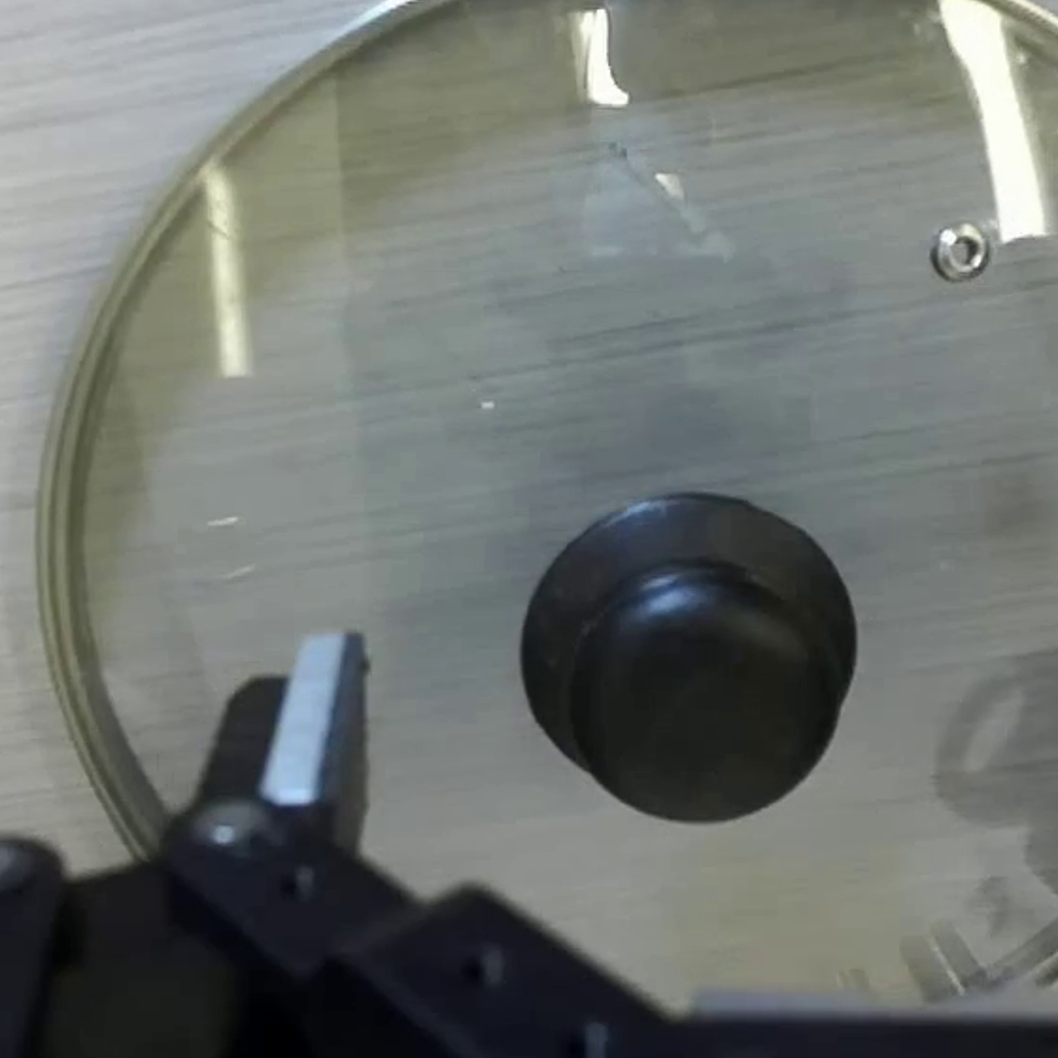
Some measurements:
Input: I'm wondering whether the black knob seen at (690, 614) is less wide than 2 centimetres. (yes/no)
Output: No.
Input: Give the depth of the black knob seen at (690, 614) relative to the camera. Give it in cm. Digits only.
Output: 23.0
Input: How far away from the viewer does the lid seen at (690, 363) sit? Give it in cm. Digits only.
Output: 26.8
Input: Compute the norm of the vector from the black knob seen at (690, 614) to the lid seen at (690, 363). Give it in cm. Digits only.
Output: 6.1
